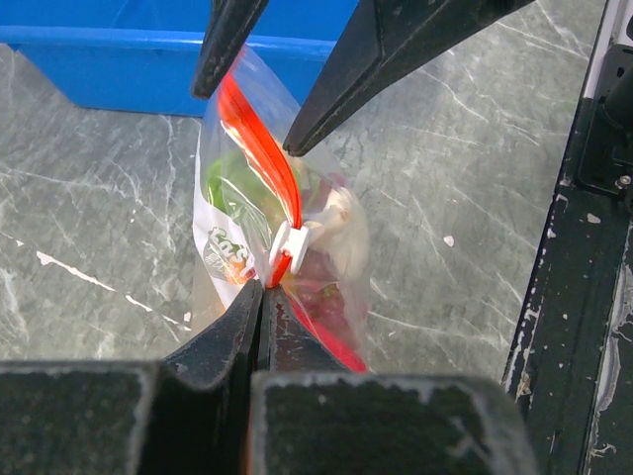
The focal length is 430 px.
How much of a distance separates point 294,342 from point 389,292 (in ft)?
0.961

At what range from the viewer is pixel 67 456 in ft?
0.093

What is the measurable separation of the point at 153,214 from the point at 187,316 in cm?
11.6

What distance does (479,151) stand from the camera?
44.1cm

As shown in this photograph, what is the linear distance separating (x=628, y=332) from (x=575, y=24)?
0.372 metres

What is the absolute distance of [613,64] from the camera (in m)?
0.477

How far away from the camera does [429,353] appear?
35.0cm

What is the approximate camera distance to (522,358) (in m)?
0.346

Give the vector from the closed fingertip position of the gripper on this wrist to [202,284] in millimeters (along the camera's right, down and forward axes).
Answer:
(-87, 24, 233)

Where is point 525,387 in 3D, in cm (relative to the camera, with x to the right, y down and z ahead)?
(15.9, 11.5, 33.6)

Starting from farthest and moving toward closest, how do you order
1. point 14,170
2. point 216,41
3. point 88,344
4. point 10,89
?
point 10,89 > point 14,170 > point 88,344 > point 216,41

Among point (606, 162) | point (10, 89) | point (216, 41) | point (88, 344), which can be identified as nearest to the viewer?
point (216, 41)

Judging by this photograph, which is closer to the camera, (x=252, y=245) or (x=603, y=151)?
(x=252, y=245)

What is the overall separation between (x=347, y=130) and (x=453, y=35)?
0.336 meters

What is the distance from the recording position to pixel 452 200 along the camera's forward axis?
416mm

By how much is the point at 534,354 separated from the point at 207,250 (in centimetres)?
29.6

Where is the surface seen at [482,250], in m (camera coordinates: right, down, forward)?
(0.146, 0.012, 0.391)

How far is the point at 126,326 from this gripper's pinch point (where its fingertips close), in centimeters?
27.2

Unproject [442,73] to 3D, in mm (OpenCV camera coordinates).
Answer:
(141, -185, 493)

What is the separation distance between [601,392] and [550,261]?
0.108m

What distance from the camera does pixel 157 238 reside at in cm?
40.5

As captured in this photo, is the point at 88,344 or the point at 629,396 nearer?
the point at 629,396

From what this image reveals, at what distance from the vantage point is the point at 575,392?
0.332 m

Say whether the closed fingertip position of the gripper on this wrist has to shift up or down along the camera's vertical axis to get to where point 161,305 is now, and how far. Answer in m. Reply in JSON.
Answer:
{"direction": "down", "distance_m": 0.043}

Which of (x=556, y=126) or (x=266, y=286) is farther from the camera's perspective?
(x=556, y=126)

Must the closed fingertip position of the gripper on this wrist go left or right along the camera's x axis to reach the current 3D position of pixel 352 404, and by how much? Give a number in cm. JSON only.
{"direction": "right", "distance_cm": 2.0}

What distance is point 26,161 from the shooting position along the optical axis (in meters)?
0.455
